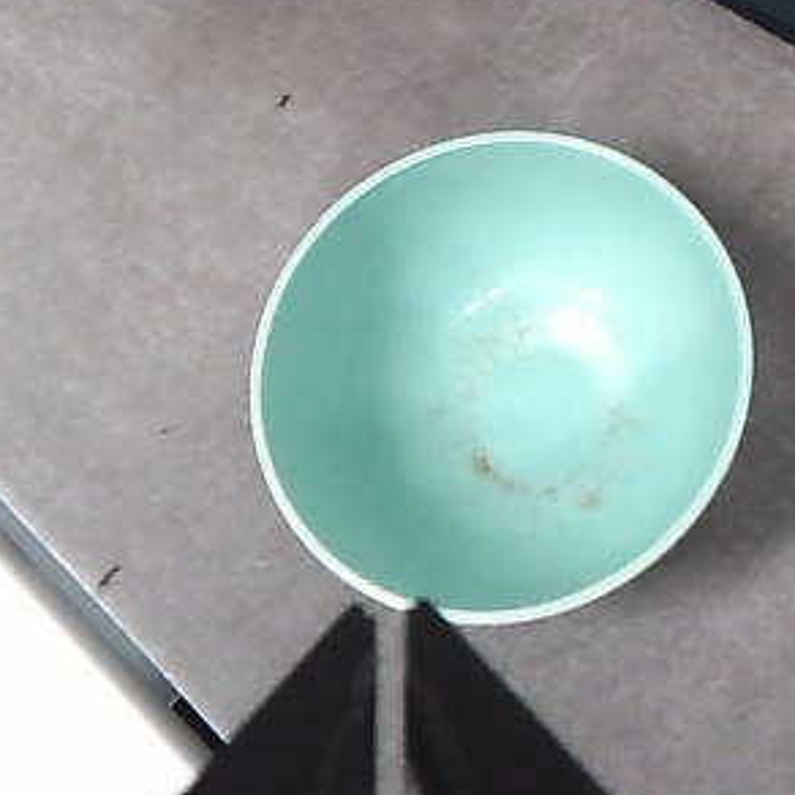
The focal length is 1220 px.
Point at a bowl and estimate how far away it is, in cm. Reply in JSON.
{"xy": [505, 355], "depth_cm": 34.6}
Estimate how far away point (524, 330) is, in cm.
34.6
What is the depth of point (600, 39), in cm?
36.7
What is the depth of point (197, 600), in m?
0.353
